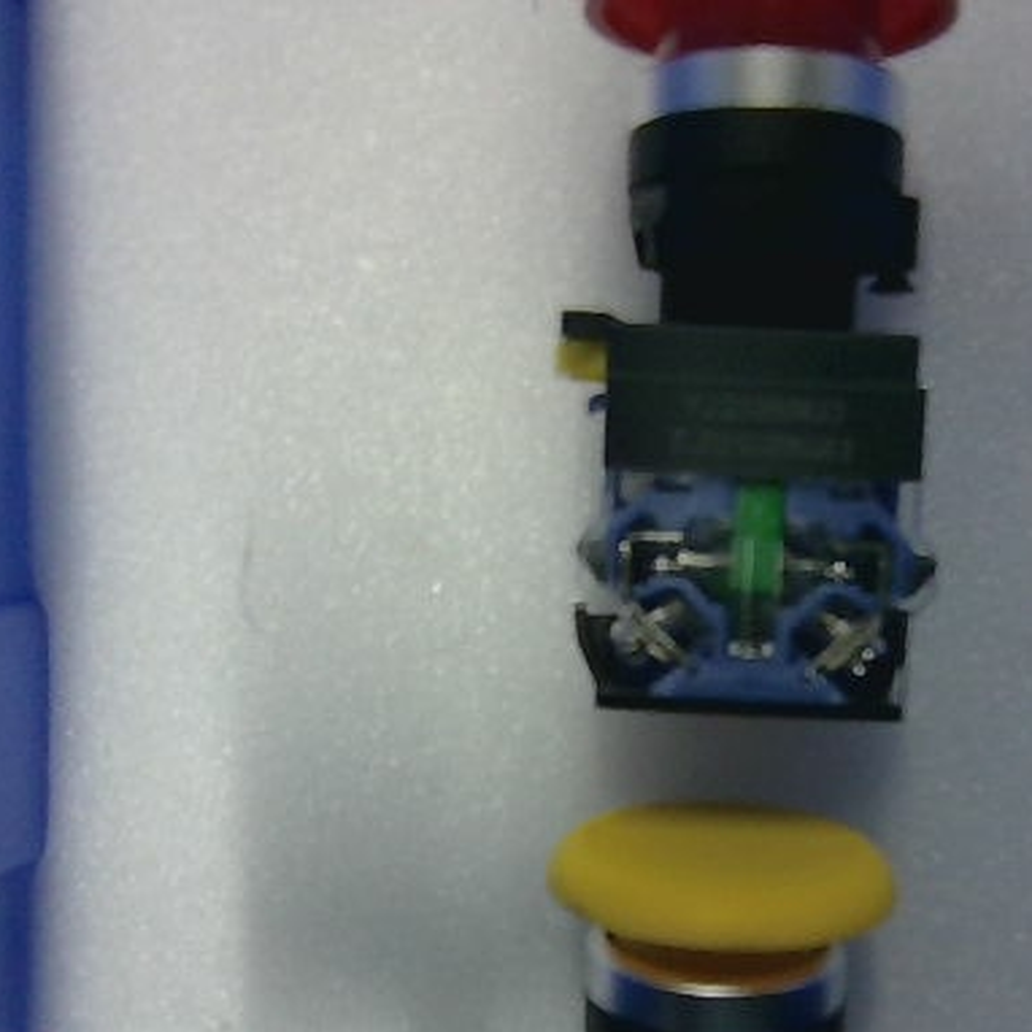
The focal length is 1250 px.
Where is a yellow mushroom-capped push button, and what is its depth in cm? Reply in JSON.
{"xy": [749, 879], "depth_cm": 13.4}
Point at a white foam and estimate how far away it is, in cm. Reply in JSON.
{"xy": [322, 217], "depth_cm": 15.3}
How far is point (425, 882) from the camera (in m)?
0.16
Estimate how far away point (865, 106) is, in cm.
12.3
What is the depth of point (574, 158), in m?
0.15
